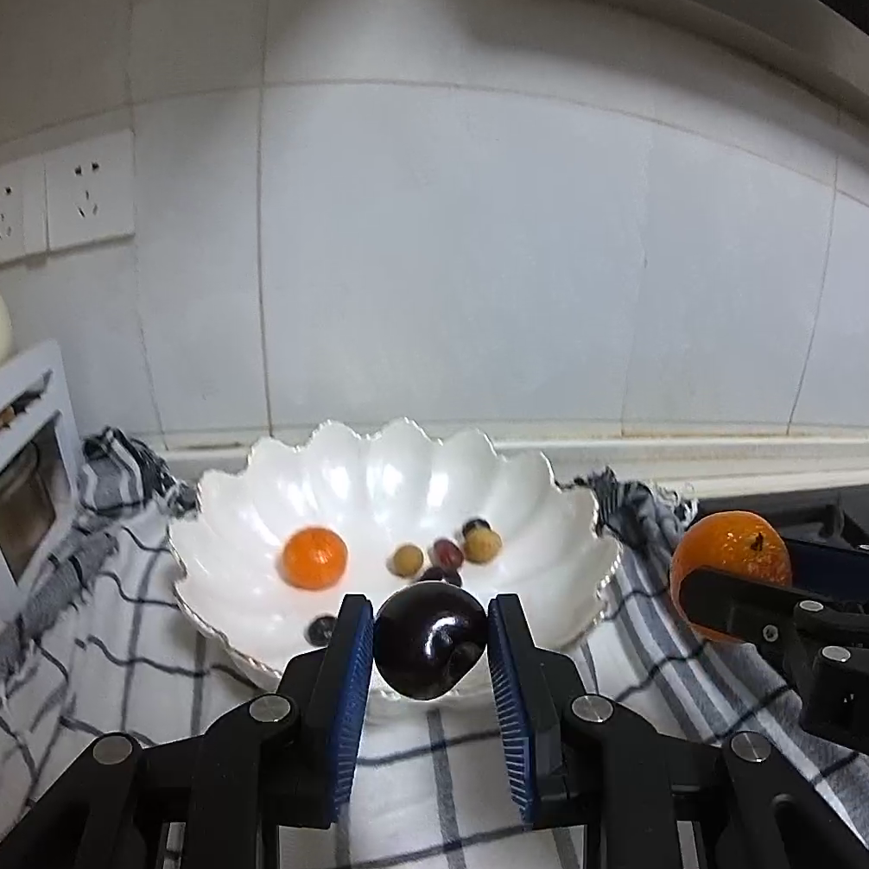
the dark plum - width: 28 millimetres
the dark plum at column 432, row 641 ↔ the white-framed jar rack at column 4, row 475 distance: 368 millimetres
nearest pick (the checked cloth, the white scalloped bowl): the checked cloth
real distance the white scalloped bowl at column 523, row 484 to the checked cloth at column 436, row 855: 281 millimetres
